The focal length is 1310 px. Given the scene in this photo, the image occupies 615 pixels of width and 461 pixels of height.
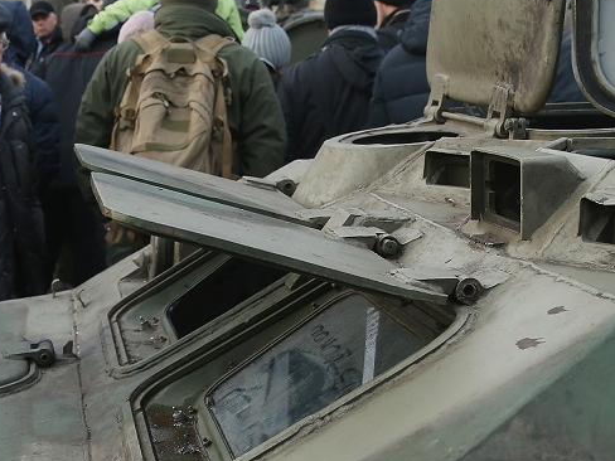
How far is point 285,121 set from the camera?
6.07 metres

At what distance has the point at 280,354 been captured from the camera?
281cm

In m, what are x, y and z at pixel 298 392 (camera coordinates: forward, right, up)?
(2.67, -0.02, -0.33)

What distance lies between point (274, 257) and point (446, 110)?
1.76 metres

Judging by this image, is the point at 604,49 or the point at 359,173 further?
the point at 359,173

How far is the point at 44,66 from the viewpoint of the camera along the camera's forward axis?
25.4ft

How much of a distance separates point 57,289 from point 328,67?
250cm

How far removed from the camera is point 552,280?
2143 millimetres

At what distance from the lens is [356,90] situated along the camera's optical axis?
632 cm

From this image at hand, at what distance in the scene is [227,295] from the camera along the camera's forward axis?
3.61m

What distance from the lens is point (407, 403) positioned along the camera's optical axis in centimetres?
202

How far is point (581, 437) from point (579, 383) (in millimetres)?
74

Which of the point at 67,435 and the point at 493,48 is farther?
the point at 493,48

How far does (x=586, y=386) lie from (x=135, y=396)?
114 cm

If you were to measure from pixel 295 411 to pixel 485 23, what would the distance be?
106 cm

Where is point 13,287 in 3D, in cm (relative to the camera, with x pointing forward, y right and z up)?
(517, -118, -23)

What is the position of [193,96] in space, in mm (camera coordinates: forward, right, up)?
(5088, -442, 521)

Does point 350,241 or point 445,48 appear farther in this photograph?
point 445,48

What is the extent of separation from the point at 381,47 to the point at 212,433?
4252mm

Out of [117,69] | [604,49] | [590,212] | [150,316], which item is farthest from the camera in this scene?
[117,69]

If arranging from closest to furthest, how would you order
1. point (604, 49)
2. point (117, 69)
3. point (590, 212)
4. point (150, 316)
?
point (590, 212) < point (604, 49) < point (150, 316) < point (117, 69)

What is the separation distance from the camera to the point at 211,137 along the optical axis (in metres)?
5.15

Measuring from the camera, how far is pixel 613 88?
2.70 meters
